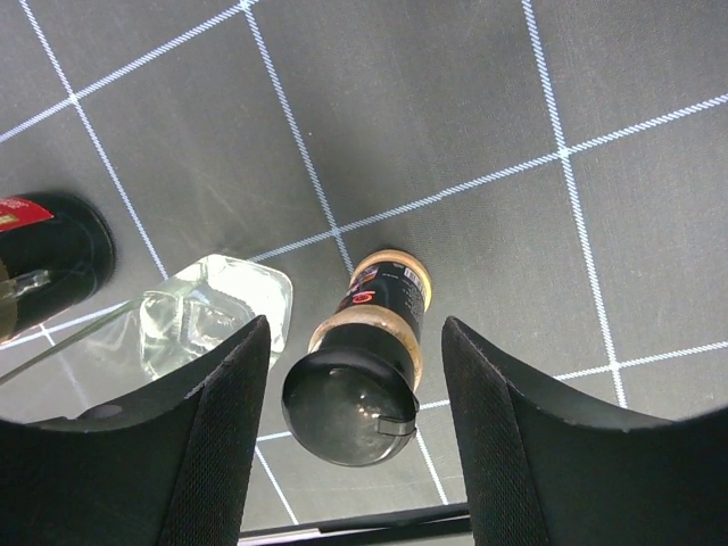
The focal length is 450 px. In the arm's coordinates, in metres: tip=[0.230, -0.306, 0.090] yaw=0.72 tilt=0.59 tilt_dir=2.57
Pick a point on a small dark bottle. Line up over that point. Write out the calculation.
Small dark bottle: at (57, 245)
Going straight down, the gripper lands at: (354, 330)
Offset right in the picture ≈ -0.159 m
Offset up in the picture ≈ 0.011 m
Picture right, in the arm's axes = (cos(yaw), sin(yaw)) = (cos(0.72), sin(0.72)) = (0.752, 0.659)
Picture up, in the arm's axes = (-sin(yaw), cos(yaw)) = (-0.659, 0.752)
Move = offset right × picture right + offset up × picture up = -0.159 × (0.752, 0.659) + 0.011 × (-0.659, 0.752) = (-0.127, -0.097) m
Target = tip + move = (0.230, -0.306) + (-0.127, -0.097) = (0.103, -0.403) m
Length of the move = √((-0.127)² + (-0.097)²) = 0.160 m
Lined up before moving (within 0.02 m)? 0.160 ≥ 0.02, so no
